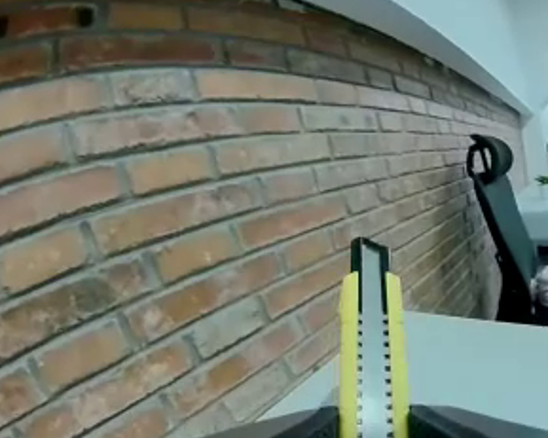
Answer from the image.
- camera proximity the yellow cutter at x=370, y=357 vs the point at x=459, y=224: The yellow cutter at x=370, y=357
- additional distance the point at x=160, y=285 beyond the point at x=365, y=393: 275 millimetres
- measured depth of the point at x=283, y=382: 430 millimetres
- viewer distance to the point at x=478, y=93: 1159 millimetres
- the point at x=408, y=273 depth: 660 millimetres
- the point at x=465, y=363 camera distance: 330 millimetres
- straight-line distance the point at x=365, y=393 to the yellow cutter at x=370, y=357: 14 millimetres
